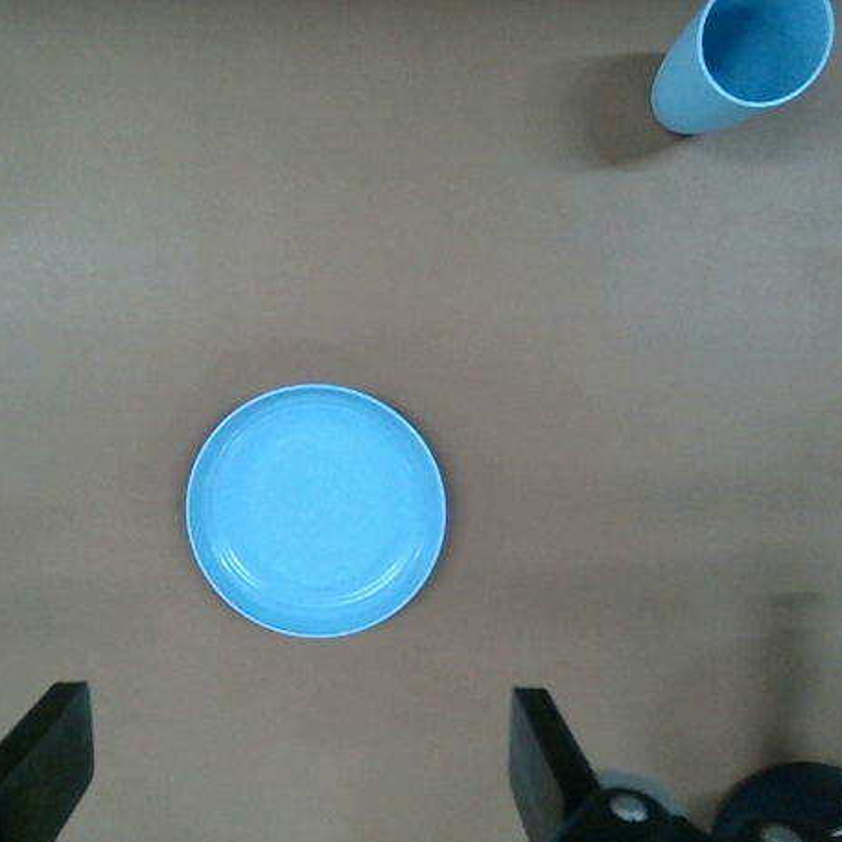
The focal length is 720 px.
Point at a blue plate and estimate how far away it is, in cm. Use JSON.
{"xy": [315, 492], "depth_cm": 56.5}
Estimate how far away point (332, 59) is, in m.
0.52
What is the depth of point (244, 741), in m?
0.60
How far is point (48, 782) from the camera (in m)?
0.13
